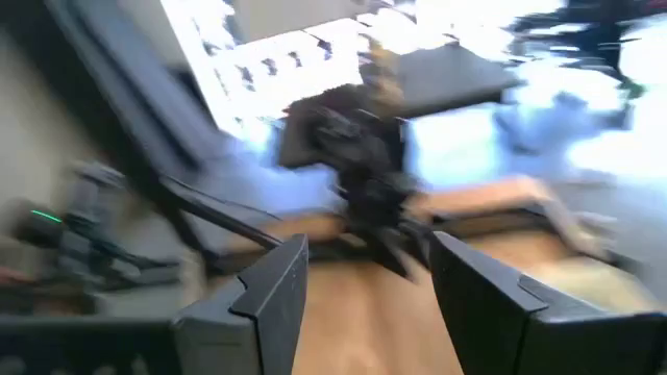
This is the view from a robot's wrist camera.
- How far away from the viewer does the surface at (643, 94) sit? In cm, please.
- 211.5 cm
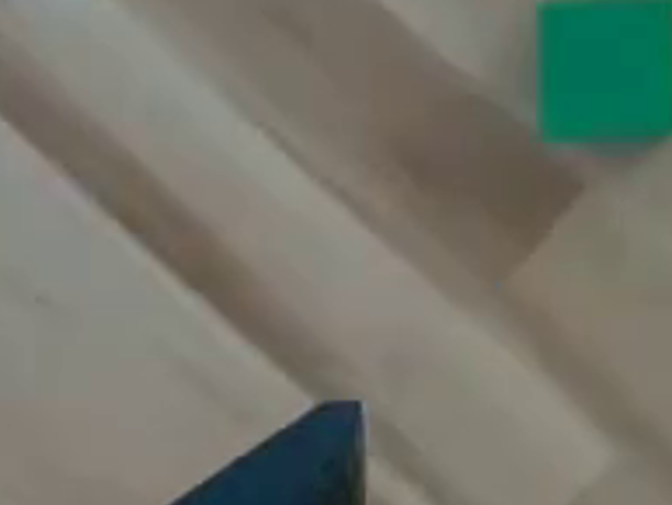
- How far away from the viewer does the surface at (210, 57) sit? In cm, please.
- 28.9 cm
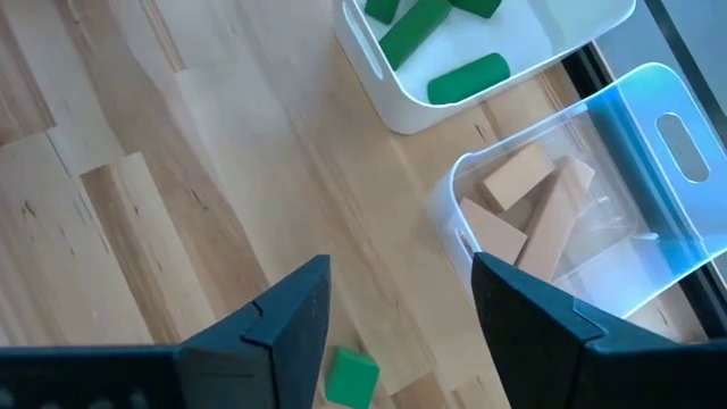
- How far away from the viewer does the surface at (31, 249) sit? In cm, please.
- 25.3 cm
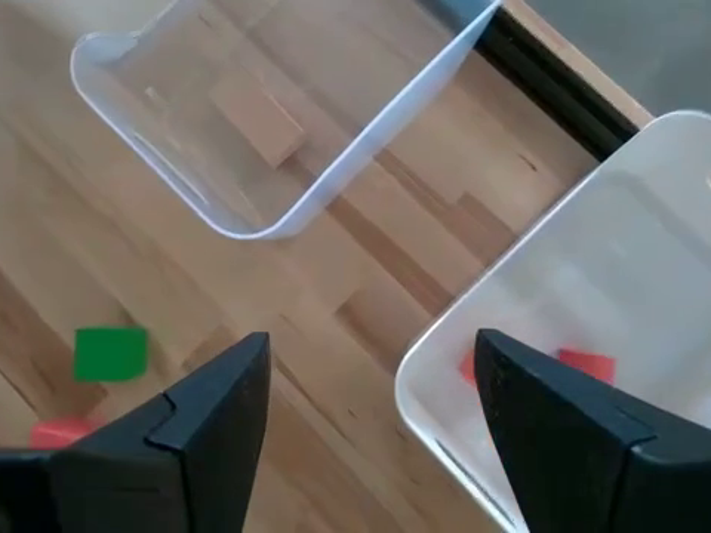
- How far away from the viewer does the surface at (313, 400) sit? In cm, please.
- 29.2 cm
